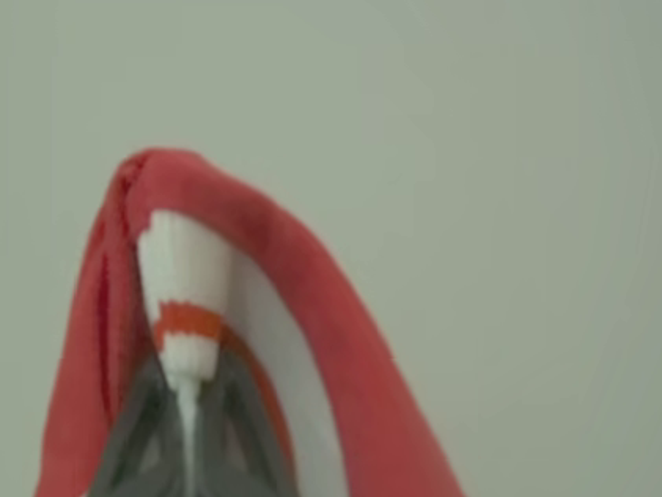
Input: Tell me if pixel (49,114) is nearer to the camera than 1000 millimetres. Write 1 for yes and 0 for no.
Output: 1
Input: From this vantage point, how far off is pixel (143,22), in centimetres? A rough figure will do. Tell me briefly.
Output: The range from the camera to pixel (143,22) is 52 centimetres.
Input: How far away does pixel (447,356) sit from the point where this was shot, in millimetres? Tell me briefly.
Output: Pixel (447,356) appears at a camera distance of 518 millimetres.
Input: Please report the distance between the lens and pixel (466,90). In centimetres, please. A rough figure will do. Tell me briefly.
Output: The distance between the lens and pixel (466,90) is 51 centimetres.
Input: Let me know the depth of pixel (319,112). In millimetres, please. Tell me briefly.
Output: The estimated depth of pixel (319,112) from the camera is 519 millimetres.
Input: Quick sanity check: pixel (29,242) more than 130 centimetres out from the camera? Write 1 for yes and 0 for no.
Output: 0
